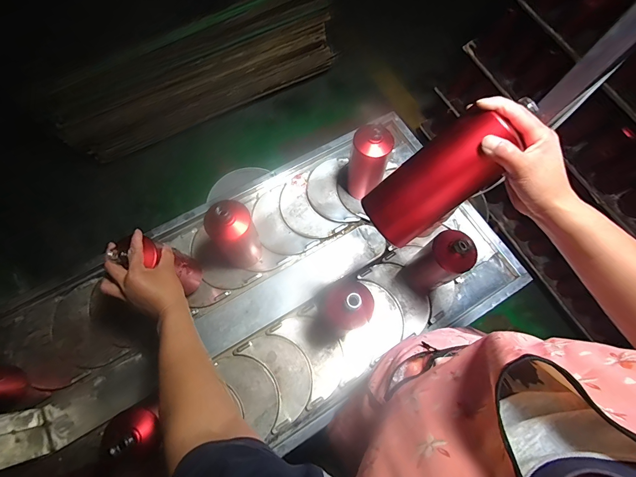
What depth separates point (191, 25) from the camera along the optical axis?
1.391 m

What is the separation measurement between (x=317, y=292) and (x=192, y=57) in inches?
50.97

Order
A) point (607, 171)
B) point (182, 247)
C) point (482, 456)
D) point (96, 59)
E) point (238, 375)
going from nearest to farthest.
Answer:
point (482, 456) → point (238, 375) → point (182, 247) → point (607, 171) → point (96, 59)

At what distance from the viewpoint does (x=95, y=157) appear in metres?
1.461

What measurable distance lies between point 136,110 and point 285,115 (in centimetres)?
75.6

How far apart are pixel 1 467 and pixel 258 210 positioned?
2.003 ft

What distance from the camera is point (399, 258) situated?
77.1 cm

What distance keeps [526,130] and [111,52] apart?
1566 mm

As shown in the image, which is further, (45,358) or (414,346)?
(45,358)

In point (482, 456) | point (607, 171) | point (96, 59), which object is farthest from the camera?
point (96, 59)

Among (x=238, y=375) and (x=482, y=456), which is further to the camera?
(x=238, y=375)

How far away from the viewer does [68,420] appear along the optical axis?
2.094 ft

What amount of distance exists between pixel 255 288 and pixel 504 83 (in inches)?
47.46

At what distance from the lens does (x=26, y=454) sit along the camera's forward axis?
561 mm

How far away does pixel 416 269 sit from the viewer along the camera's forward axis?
0.763 m

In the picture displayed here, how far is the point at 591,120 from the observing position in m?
1.013

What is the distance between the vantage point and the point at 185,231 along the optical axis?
0.781 m

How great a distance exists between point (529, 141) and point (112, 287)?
0.602 m

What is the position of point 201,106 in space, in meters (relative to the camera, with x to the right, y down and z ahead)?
(-0.564, -0.639, 1.604)

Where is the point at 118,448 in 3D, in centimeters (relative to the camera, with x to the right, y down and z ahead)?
(-27.0, 28.4, 44.8)

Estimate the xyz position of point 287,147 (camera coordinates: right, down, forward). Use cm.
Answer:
(-18.1, -54.2, 197.7)

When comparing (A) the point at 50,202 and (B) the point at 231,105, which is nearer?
(A) the point at 50,202

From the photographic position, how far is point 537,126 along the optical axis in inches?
13.86
